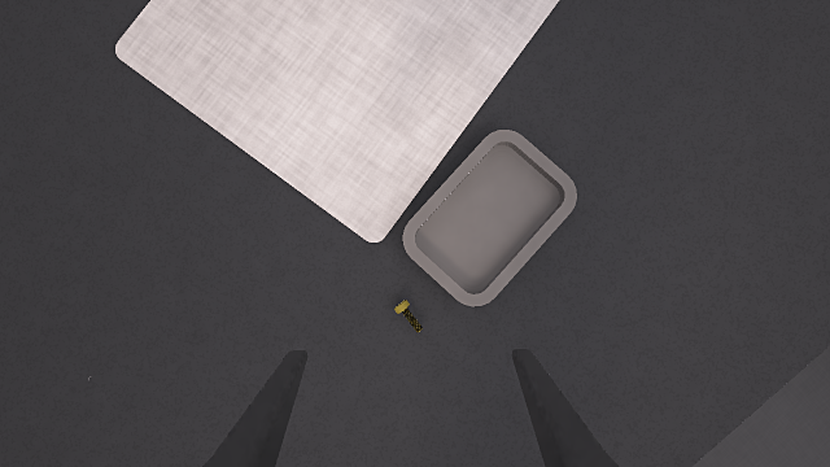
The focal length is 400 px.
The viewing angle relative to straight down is 4 deg.
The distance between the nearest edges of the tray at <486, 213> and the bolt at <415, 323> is 2.1 cm.
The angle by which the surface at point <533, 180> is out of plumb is 90 deg.
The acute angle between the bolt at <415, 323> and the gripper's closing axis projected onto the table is 52 deg.
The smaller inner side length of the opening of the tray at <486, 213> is 5.3 cm.
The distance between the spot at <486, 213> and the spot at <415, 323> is 8.0 cm.
